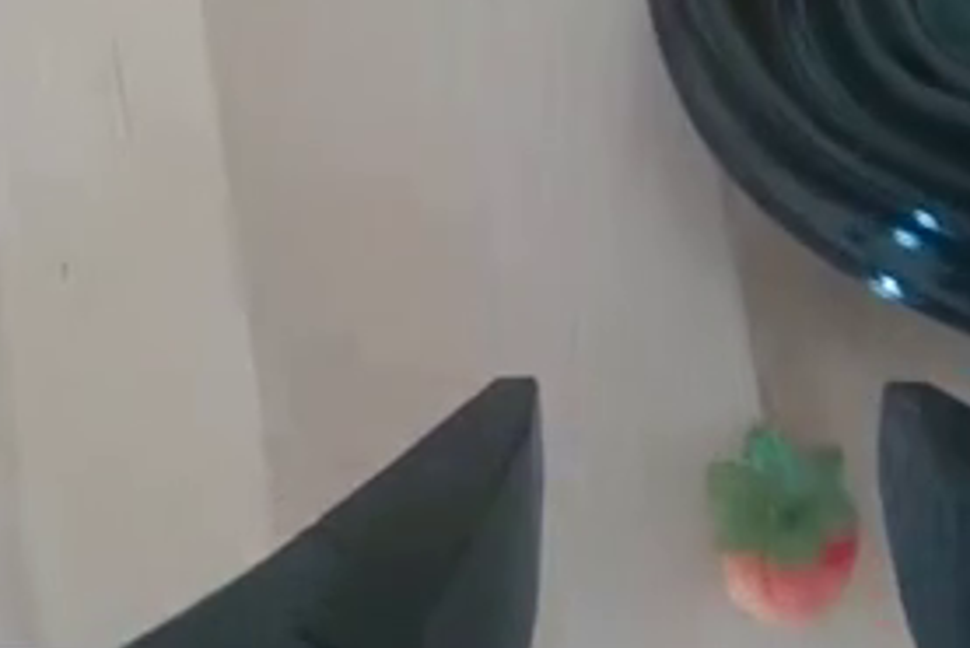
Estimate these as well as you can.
The object referred to as the strawberry @ (786, 516) is roughly 3.4 centimetres long.
From the image, the width of the strawberry @ (786, 516) is estimated at 2.3 centimetres.
